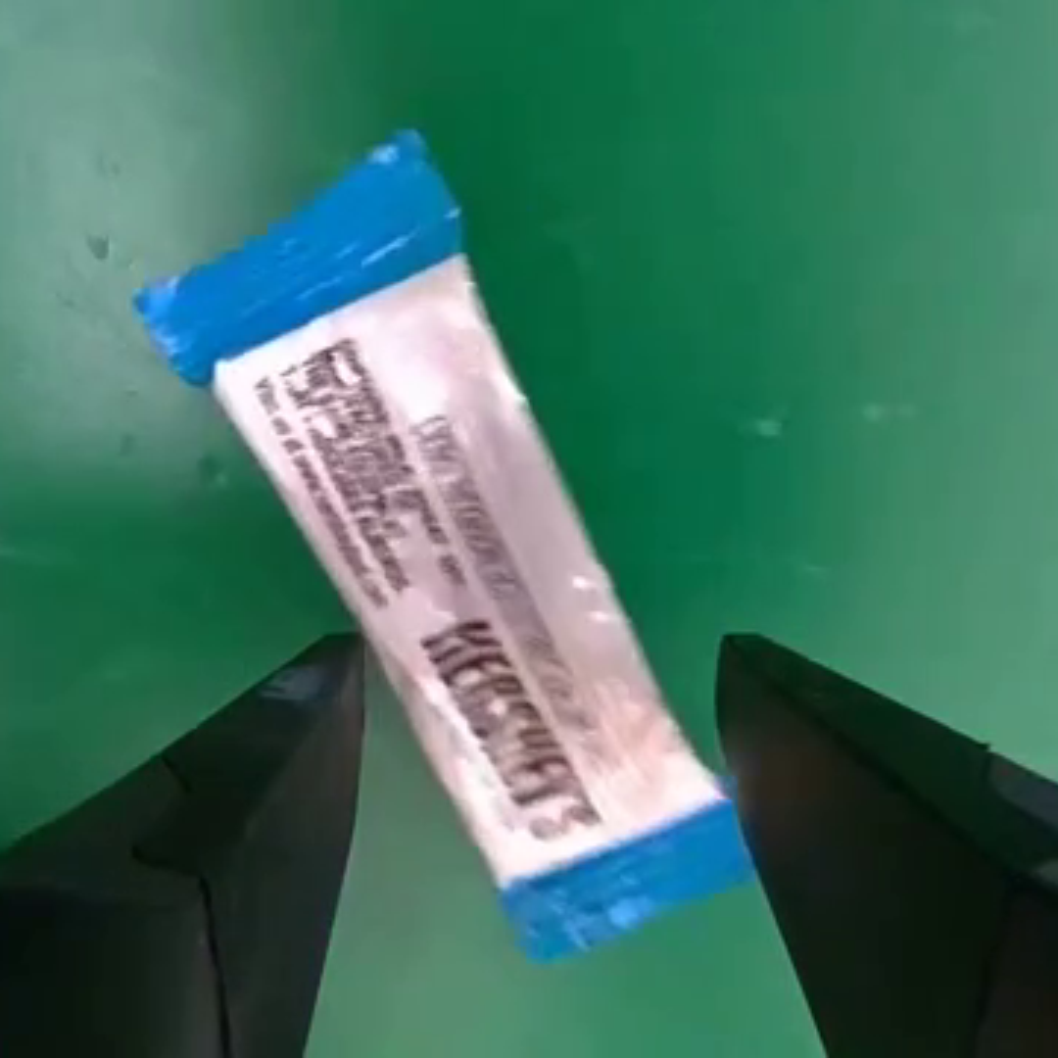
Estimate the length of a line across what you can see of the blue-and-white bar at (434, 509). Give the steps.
Actual size ≈ 9.6 cm
Opposite edges: (277, 223), (657, 913)
Apparent size = √((657 - 277)² + (913 - 223)²) = 788 px
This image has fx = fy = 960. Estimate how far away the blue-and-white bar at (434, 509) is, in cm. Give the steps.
Distance = focal length × actual size / apparent size = 960 × 9.6 / 788 = 11.7 cm
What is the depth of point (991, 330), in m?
0.12
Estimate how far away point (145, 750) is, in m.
0.12
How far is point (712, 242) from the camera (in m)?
0.12
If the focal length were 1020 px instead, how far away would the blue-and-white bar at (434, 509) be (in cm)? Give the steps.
Distance = focal length × actual size / apparent size = 1020 × 9.6 / 788 = 12.4 cm
